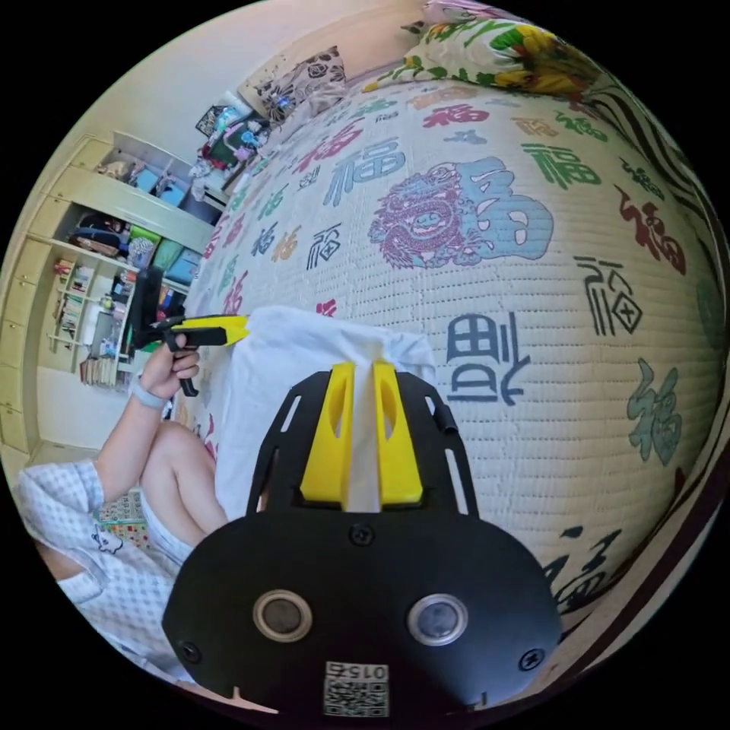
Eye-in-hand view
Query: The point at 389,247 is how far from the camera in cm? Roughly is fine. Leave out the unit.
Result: 20
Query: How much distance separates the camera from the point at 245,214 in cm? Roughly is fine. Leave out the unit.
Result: 53
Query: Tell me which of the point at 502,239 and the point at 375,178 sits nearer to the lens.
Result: point at 502,239
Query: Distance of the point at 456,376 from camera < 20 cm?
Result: Yes.
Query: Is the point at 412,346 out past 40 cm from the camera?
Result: No.
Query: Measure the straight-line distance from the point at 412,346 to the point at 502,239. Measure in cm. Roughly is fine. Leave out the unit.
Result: 13
